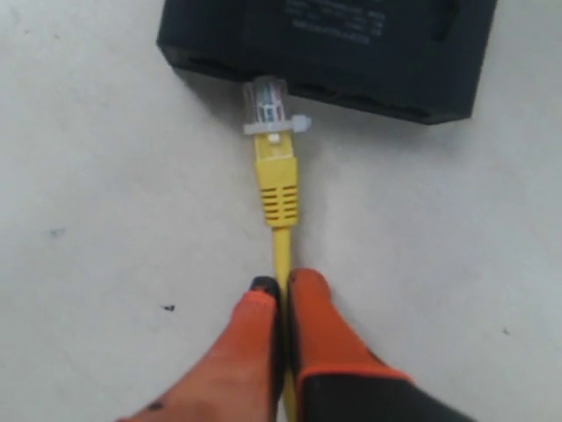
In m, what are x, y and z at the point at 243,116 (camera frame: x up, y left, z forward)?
(0.023, 0.011, 0.131)

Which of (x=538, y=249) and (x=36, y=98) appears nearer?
(x=36, y=98)

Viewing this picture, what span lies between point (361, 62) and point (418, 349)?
0.09 meters

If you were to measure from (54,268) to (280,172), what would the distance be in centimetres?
7.2

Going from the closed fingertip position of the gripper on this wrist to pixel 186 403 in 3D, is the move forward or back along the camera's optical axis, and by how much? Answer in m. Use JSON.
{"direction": "back", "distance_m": 0.056}

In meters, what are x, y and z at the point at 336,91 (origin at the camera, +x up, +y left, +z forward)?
(0.027, -0.015, 0.118)

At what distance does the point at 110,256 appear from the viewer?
0.13 meters

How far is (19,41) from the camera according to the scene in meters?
0.12

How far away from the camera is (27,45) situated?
123 millimetres

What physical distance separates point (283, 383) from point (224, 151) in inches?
2.61

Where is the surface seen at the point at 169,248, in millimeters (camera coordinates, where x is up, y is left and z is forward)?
(-17, 33, 130)

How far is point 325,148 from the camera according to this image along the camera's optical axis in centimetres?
13.4

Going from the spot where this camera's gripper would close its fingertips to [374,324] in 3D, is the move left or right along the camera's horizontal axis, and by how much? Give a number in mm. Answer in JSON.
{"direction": "right", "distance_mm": 29}

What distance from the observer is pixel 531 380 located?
14.6 cm

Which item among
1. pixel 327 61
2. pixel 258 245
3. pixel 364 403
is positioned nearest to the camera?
pixel 364 403

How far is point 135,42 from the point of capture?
0.13m

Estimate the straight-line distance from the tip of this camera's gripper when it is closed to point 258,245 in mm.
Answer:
23

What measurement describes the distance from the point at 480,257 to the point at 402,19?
0.08 meters

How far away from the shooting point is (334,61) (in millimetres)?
110

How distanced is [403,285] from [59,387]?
0.11m

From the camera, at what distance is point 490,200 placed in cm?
14.1

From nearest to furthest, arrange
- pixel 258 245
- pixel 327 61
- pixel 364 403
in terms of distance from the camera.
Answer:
pixel 364 403
pixel 327 61
pixel 258 245

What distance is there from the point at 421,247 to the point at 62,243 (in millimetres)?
109

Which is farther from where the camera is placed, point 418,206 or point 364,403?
point 418,206

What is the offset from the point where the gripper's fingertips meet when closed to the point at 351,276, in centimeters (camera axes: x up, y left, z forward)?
(0.7, -2.1, 1.7)

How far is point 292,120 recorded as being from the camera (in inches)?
4.45

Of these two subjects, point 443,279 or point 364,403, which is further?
point 443,279
